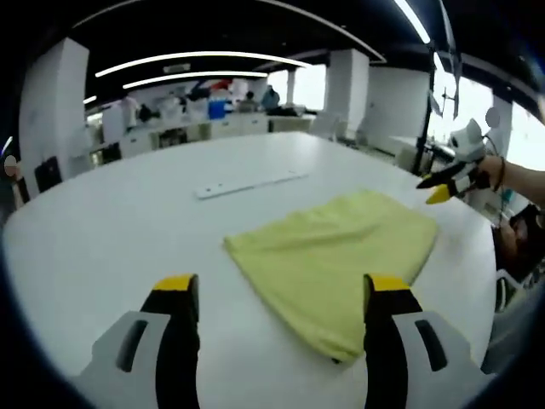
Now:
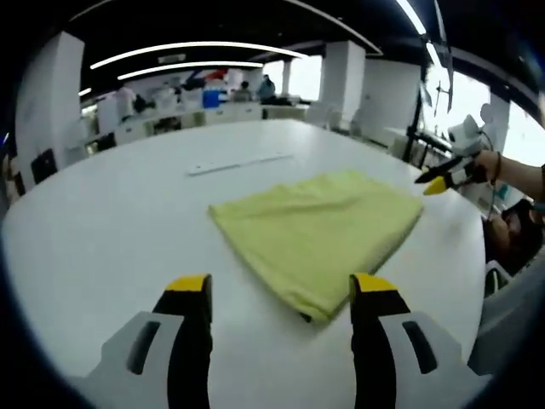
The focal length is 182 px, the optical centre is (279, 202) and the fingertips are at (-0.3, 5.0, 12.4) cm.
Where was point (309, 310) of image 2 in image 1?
[338, 355]
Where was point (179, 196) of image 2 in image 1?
[189, 223]
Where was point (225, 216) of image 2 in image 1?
[242, 251]
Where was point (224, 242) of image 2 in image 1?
[243, 279]
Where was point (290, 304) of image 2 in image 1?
[319, 350]
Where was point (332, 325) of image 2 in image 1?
[356, 364]
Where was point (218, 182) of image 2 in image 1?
[230, 208]
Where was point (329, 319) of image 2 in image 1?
[354, 358]
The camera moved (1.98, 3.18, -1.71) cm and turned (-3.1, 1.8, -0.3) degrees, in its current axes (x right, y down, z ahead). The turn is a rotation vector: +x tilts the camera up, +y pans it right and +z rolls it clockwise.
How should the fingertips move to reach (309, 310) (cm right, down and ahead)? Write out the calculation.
In image 1: (338, 355)
Lens distortion: too large to triangulate
Estimated depth ~ 13.1 cm
Right of the camera ~ 2.5 cm
Down from the camera ~ 9.0 cm
Offset = (right, down, depth) - fingertips = (2.5, 9.0, 13.1) - (-0.3, 5.0, 12.4) = (2.8, 4.0, 0.7) cm
Between the fingers? no
